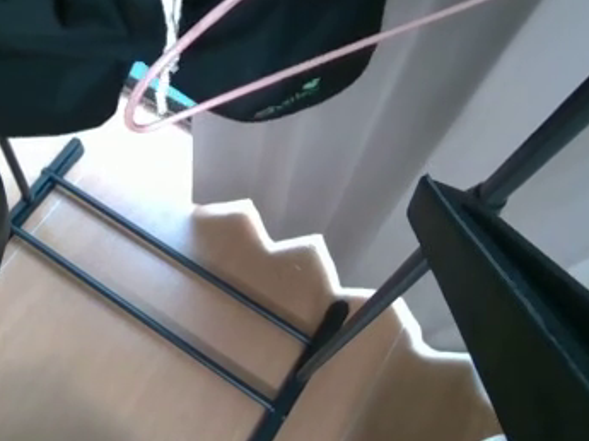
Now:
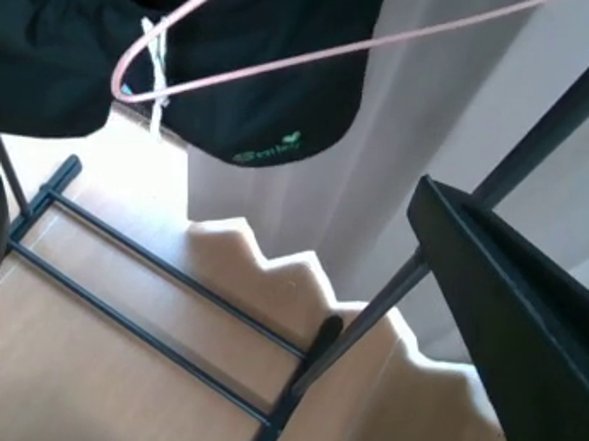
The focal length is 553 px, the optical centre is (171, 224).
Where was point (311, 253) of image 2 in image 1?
[318, 237]
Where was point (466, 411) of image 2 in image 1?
[471, 400]
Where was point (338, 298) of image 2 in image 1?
[343, 283]
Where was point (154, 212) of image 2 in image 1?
[158, 196]
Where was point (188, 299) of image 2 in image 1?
[193, 285]
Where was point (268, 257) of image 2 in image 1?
[275, 239]
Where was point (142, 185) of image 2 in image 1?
[145, 169]
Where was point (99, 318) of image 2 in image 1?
[103, 304]
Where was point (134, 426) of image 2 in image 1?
[137, 412]
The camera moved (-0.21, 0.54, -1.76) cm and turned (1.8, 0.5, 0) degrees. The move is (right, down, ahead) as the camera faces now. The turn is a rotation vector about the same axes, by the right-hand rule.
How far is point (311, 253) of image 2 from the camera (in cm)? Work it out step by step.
Match in image 1: (318, 237)
Lens distortion: small
Without the rotation = (318, 237) rotated by (-1.8, -0.5, 0) degrees = (313, 254)
Parallax in x = 313 - 311 = 2 px, too small to triangulate
Depth by eye ≈ 127.3 cm
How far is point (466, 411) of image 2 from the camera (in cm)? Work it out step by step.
Match in image 1: (471, 400)
Lens distortion: small
Without the rotation = (471, 400) rotated by (-1.8, -0.5, 0) degrees = (468, 418)
Parallax in y = 418 - 411 = 7 px, too small to triangulate
Depth by eye ≈ 115.6 cm
